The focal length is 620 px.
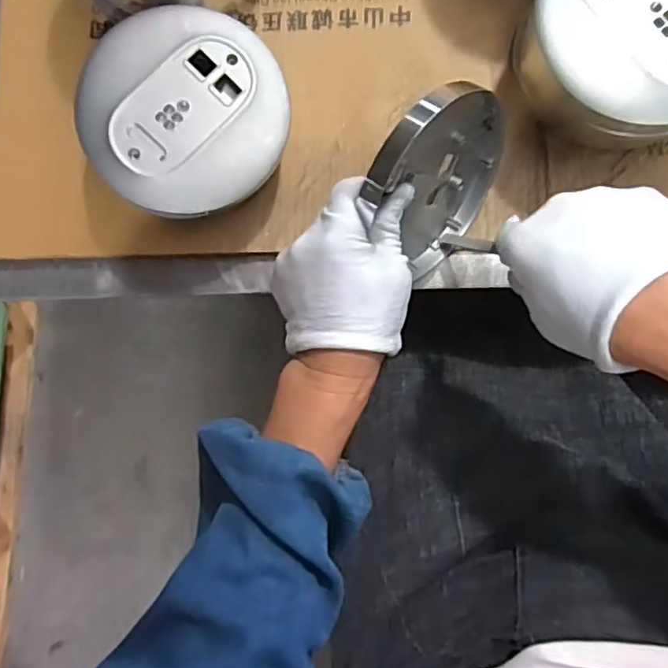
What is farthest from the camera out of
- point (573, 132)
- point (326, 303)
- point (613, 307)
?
point (573, 132)

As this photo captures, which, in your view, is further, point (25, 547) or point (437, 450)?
point (25, 547)

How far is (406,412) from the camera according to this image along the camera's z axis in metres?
0.493

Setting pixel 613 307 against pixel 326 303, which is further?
pixel 326 303

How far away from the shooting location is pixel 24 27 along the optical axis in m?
0.467

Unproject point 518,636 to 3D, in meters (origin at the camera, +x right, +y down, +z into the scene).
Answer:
(0.103, 0.161, 0.368)

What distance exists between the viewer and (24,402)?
3.879ft

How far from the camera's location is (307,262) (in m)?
0.341

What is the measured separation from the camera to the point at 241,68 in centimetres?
37.9

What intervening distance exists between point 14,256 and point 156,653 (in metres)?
0.299

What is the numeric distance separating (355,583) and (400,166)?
290 mm

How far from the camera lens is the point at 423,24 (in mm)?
433

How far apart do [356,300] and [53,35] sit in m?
0.345

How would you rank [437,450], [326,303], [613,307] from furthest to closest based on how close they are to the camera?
[437,450] → [326,303] → [613,307]

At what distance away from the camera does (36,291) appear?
48.0cm

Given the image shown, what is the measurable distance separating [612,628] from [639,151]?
0.976 feet

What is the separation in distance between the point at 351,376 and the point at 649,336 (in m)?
0.158

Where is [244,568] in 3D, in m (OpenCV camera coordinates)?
(-0.044, 0.113, 0.335)

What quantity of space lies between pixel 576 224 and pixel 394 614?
28.3 cm

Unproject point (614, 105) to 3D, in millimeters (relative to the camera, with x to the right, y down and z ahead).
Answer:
(166, -136, 340)

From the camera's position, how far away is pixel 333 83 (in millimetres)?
441

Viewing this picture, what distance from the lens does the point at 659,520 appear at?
0.429 meters

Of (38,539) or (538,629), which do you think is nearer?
(538,629)
